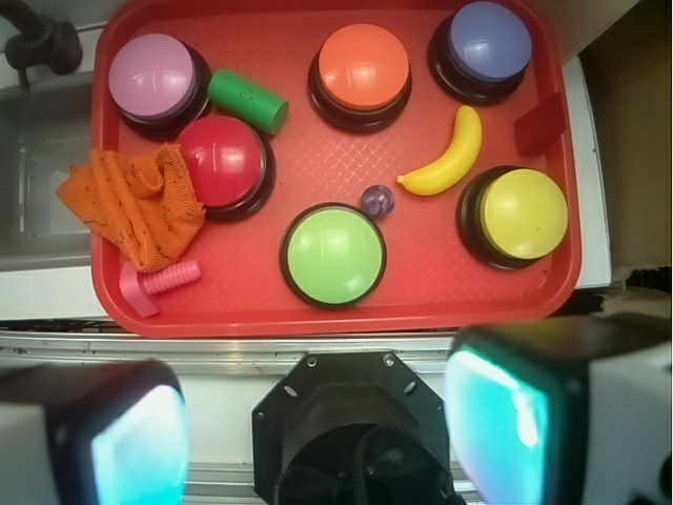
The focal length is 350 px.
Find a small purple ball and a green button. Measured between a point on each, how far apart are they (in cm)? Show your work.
Small purple ball: pixel (378, 201), depth ≈ 27.1 cm
Green button: pixel (333, 256), depth ≈ 26.2 cm
Offset in the image plane ≈ 5.5 cm
Depth offset = 27.1 − 26.2 = 0.9 cm
Distance = √(offset in the image plane² + depth offset²) = √(5.5² + 0.9²) = 5.6 cm
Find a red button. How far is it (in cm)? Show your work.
Location: (223, 160)
Opposite edges: (209, 115), (240, 201)
Size in pixels = √((240 − 209)² + (201 − 115)²) = 91 px
Physical size ≈ 7.1 cm
Depth = focal length × physical size ÷ size in pixels = 350 × 7.1 ÷ 91 = 27.3 cm
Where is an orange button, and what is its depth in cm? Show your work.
Location: (363, 71)
Opposite edges: (318, 67), (408, 67)
Size in pixels = 408 − 318 = 90 px
Physical size ≈ 7.1 cm
Depth = focal length × physical size ÷ size in pixels = 350 × 7.1 ÷ 90 = 27.6 cm
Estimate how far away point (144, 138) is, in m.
0.292
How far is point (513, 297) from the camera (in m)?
0.296
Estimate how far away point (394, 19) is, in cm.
30.5
